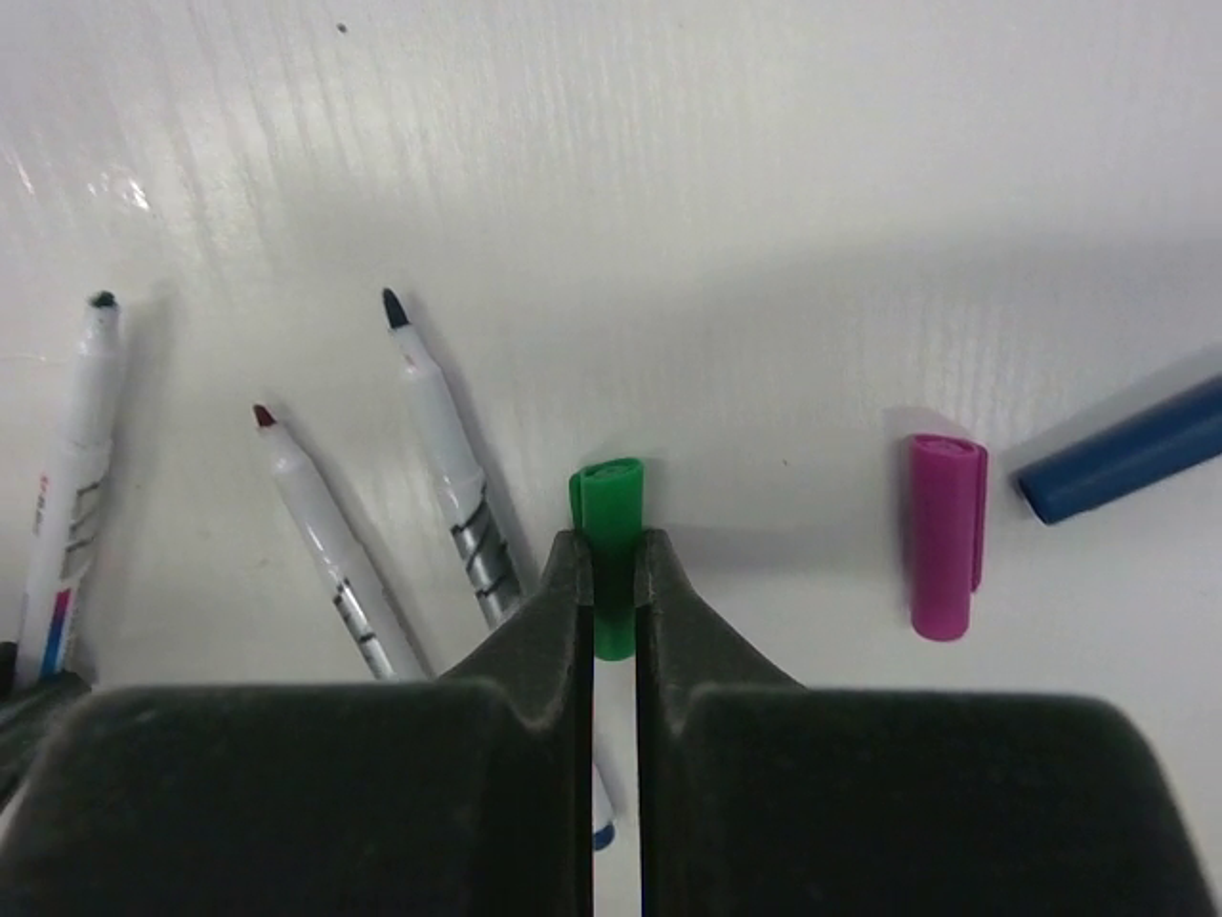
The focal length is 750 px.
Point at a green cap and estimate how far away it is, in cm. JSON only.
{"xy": [604, 491], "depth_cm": 13.2}
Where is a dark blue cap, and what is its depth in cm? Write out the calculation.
Location: (1169, 438)
Endpoints: (1117, 427), (1145, 486)
Apparent size = sqrt((1145 - 1117)**2 + (486 - 427)**2) = 65 px
Physical size ~ 1.1 cm
Distance from the camera = focal length * physical size / apparent size = 750 * 1.1 / 65 = 12.7 cm
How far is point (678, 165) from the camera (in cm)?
11.7
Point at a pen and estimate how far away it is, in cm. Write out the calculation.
Location: (69, 488)
Endpoints: (41, 486), (100, 495)
Apparent size = sqrt((100 - 41)**2 + (495 - 486)**2) = 60 px
Physical size ~ 1.1 cm
Distance from the camera = focal length * physical size / apparent size = 750 * 1.1 / 60 = 13.8 cm
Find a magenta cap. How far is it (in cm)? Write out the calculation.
Location: (948, 469)
Endpoints: (907, 537), (982, 538)
Apparent size = sqrt((982 - 907)**2 + (538 - 537)**2) = 75 px
Physical size ~ 1.3 cm
Distance from the camera = focal length * physical size / apparent size = 750 * 1.3 / 75 = 13.0 cm
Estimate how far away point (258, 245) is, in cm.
12.6
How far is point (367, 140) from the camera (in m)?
0.12
